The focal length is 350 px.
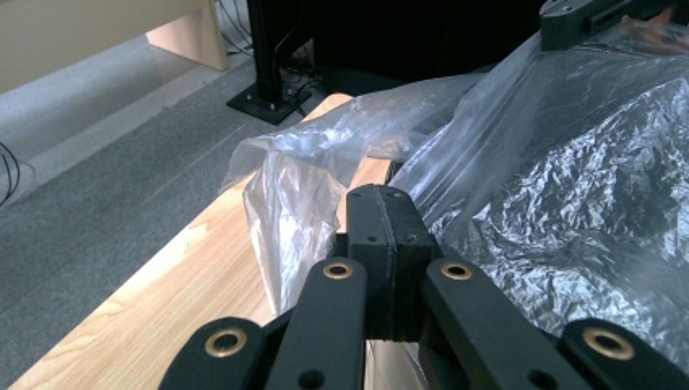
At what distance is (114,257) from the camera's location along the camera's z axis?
1123 mm

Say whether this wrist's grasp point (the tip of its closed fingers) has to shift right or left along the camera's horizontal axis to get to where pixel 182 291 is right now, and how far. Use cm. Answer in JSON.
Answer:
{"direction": "left", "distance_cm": 18.3}

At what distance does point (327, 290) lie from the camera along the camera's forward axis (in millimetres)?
67

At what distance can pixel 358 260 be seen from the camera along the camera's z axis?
0.081m

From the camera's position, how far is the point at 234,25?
191.8 centimetres

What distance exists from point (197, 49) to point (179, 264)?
183.6 cm

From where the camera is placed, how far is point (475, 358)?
0.167 feet

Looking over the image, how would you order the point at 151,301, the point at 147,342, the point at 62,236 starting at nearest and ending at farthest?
1. the point at 147,342
2. the point at 151,301
3. the point at 62,236

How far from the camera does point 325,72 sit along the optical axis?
158.7cm

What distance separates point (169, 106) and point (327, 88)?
75.4cm

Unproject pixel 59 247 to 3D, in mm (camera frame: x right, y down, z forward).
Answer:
(-928, 172, 1138)

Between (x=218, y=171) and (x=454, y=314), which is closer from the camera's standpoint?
(x=454, y=314)

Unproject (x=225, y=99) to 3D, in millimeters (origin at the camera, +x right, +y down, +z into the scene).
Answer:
(-580, -463, 1713)

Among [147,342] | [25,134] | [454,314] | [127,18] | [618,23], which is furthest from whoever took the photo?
[25,134]

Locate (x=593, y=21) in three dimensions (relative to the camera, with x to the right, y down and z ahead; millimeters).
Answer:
(127, -88, 177)

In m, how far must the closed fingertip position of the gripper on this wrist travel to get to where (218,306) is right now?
0.310

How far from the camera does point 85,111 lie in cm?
161.8

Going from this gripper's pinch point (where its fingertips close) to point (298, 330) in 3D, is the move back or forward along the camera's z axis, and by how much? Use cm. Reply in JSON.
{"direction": "back", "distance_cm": 5.8}

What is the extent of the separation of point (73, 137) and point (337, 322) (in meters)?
1.867

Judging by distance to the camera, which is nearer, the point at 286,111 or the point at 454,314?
the point at 454,314

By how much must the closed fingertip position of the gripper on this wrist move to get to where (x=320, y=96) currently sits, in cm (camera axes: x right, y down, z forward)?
(-12.4, -48.9, 161.4)

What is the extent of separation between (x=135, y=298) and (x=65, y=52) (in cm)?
129.9

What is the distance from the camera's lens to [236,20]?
192.4 centimetres

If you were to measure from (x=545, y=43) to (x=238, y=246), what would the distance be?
0.356 m

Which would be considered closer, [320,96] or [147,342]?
[147,342]

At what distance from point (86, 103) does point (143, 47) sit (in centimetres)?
56.3

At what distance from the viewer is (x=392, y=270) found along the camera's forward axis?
80 mm
